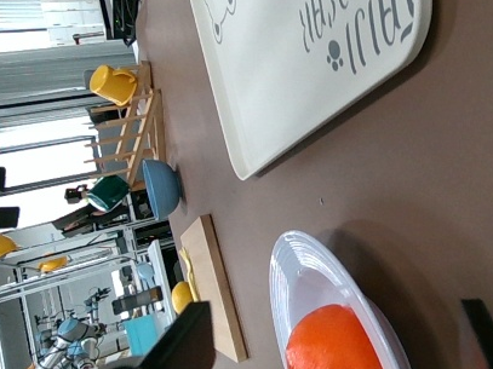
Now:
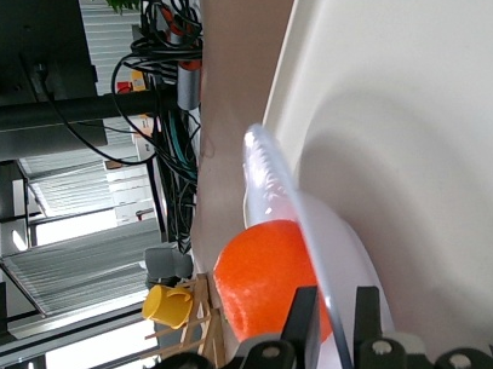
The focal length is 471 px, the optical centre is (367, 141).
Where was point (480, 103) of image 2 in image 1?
out of view
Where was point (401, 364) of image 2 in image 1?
on the gripper
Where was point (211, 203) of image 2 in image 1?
out of view
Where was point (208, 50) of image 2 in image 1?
out of view
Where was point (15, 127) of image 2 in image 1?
out of view
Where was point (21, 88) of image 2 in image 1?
out of view
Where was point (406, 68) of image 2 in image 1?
out of view
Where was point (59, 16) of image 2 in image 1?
out of view
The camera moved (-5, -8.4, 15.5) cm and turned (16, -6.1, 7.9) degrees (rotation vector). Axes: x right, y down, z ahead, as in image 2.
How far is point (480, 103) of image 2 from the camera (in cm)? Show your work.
Match in image 1: out of view, so can't triangulate
Depth by eye ≈ 15.0 cm
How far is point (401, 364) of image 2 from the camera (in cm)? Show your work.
Match in image 1: it moves with the camera, so can't triangulate
Depth by eye ≈ 11.1 cm
